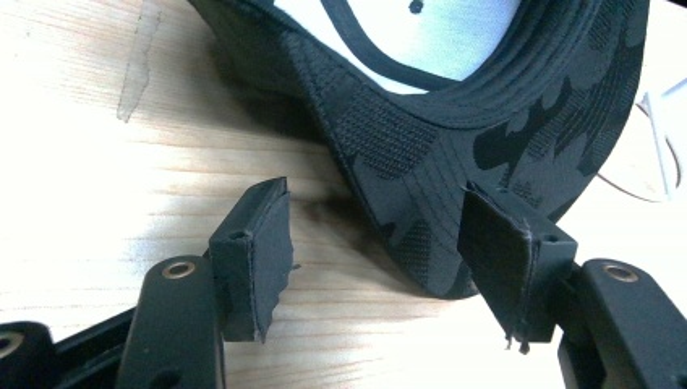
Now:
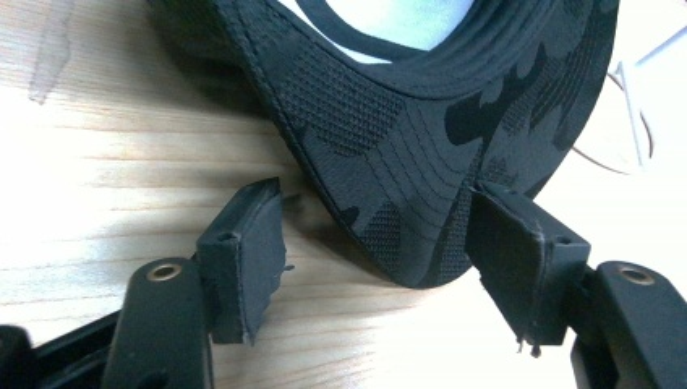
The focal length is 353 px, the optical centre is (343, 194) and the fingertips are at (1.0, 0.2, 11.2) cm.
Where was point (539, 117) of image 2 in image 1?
[564, 144]
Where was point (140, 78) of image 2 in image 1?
[204, 101]
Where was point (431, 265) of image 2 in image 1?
[458, 277]
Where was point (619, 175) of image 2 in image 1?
[645, 203]
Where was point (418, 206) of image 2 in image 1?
[447, 223]
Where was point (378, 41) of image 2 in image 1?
[412, 70]
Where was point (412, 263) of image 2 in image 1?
[440, 275]
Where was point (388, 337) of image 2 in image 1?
[401, 342]
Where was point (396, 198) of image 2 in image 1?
[427, 216]
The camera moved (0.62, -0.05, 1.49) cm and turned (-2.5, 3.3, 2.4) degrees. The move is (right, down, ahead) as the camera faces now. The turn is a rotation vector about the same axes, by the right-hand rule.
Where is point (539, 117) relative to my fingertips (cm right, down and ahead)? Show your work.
In image 1: (564, 144)
Lens distortion: small
Corrected for the turn = (564, 144) rotated by (2.5, -3.3, -2.4) degrees = (536, 122)
Disparity in y = 122 - 117 = 5 px, too small to triangulate
Estimated depth ≈ 15.3 cm
Right of the camera = (x - centre x) × depth / focal length = (539 - 343) × 15.3 / 353 = 8.5 cm
Down from the camera = (y - centre y) × depth / focal length = (117 - 194) × 15.3 / 353 = -3.3 cm
From the fingertips = (right, down, depth) - fingertips = (8.5, -3.3, 15.3) - (1.0, 0.2, 11.2) = (7.5, -3.5, 4.1) cm
If I closed now, would that point be between the fingertips? no
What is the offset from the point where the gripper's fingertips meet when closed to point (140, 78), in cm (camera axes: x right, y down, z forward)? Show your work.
In image 1: (204, 101)
Lens distortion: small
Corrected for the turn = (204, 101) rotated by (2.5, -3.3, -2.4) degrees = (174, 88)
Disparity in x = 174 - 140 = 34 px
Pixels from centre = 174 - 343 = -169 px
Depth = (focal length × move right - pixels from centre × move ahead) / disparity = (353 × 0.62 - (-169) × 1.49) / 34 = (218.86 - (-251.81)) / 34 = 470.67 / 34 = 13.8 cm
Right of the camera = (x - centre x) × depth / focal length = (140 - 343) × 13.8 / 353 = -7.9 cm
Down from the camera = (y - centre y) × depth / focal length = (78 - 194) × 13.8 / 353 = -4.5 cm
From the fingertips = (right, down, depth) - fingertips = (-7.9, -4.5, 13.8) - (1.0, 0.2, 11.2) = (-8.9, -4.7, 2.6) cm
If I closed now, would that point be between the fingertips? no
